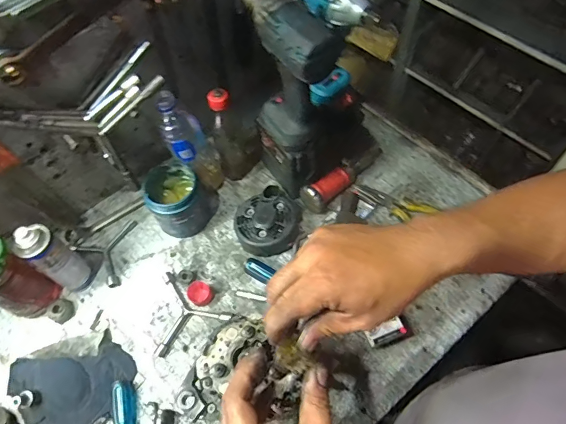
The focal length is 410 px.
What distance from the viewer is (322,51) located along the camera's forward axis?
1.511 ft

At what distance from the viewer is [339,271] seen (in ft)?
1.02

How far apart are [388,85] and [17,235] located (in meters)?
1.57

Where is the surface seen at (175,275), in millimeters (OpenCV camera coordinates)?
(-178, 107, 679)

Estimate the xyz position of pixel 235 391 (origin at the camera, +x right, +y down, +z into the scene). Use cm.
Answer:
(-3.9, 14.5, 32.9)

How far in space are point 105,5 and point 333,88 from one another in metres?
0.38

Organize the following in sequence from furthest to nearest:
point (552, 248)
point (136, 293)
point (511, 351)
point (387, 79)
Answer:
point (387, 79) > point (511, 351) > point (136, 293) > point (552, 248)

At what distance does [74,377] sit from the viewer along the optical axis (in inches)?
23.59

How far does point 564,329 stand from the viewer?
1.35 meters

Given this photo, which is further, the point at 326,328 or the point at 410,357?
the point at 410,357

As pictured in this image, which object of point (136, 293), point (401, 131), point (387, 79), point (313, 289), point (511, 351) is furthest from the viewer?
point (387, 79)

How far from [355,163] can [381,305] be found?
0.47 metres

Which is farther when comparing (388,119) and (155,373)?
(388,119)

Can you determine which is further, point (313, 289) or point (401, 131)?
point (401, 131)

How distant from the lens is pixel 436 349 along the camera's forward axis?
60.5 centimetres

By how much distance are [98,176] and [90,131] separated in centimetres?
17.5

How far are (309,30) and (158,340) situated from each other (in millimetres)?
487

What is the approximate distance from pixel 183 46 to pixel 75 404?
0.56m

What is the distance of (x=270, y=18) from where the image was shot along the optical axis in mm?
490

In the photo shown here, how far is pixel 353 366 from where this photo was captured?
1.953ft

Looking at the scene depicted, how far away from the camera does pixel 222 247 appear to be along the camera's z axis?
71.0 centimetres

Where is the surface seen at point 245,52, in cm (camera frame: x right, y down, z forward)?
(-6.7, -28.1, 73.3)

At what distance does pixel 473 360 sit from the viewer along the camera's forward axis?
4.768 feet
